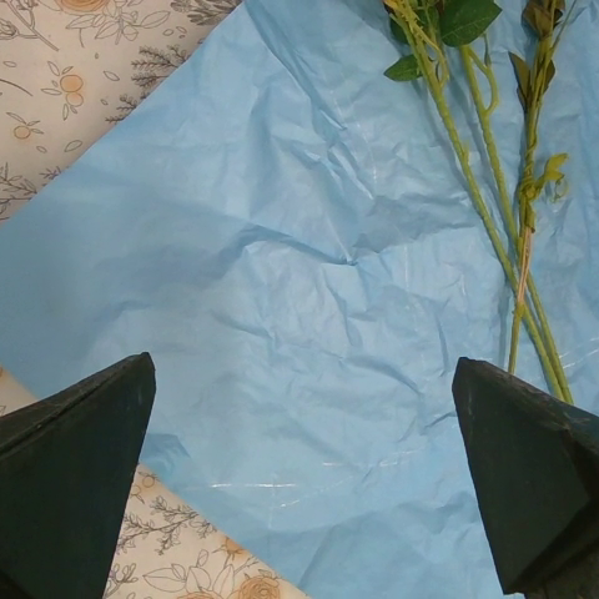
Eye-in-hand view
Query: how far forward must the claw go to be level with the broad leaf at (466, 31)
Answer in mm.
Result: Approximately 274 millimetres.
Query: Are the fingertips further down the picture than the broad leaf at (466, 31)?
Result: Yes.
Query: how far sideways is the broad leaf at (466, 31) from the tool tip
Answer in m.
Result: Looks like 0.101 metres right.
